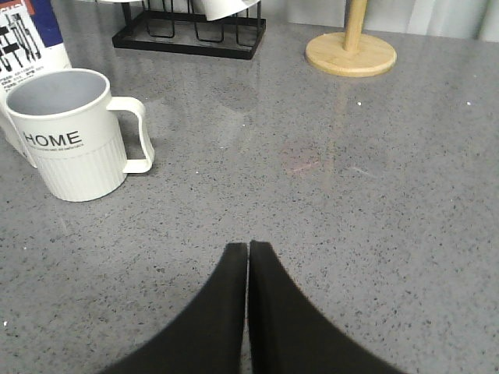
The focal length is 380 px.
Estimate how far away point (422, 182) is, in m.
0.38
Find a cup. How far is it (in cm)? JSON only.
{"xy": [80, 117], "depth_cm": 30.5}
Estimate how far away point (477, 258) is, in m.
0.31
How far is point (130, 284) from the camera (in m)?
0.30
